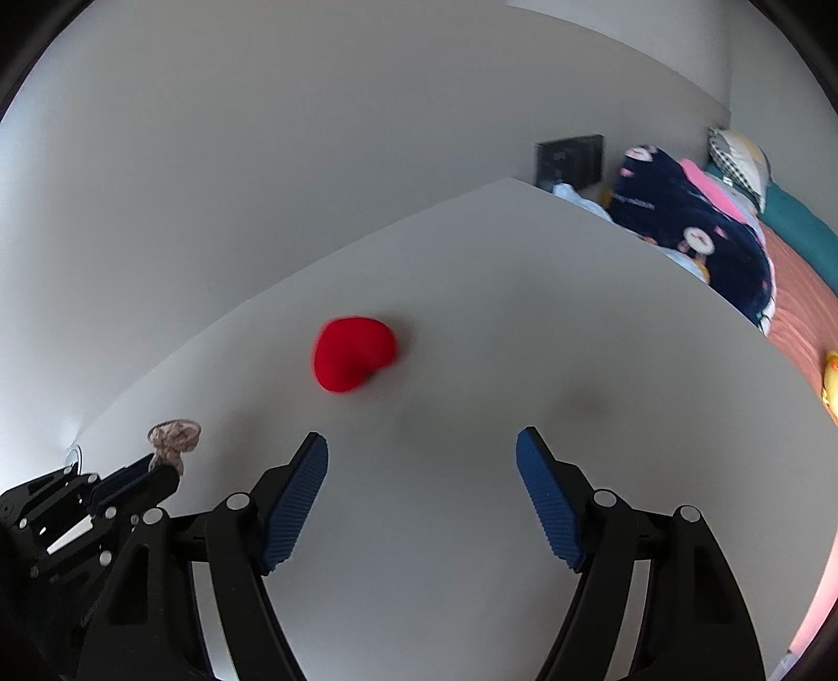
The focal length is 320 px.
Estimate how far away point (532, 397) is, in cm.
16.0
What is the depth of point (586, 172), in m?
0.38
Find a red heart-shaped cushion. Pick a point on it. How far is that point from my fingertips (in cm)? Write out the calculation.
Where the fingertips would meet: at (424, 442), depth ≈ 12.9 cm
Red heart-shaped cushion: at (353, 346), depth ≈ 16.6 cm
Ahead = object depth - fingertip depth = 16.6 - 12.9 = 3.7 cm
Right of the fingertips ≈ -3.7 cm
Down from the fingertips ≈ -4.0 cm
Total distance = sqrt(ahead^2 + right^2 + down^2) = sqrt(3.7^2 + (-3.7)^2 + (-4.0)^2) = 6.6 cm
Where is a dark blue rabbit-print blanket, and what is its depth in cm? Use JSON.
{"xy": [655, 201], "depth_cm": 32.3}
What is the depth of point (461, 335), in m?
0.19
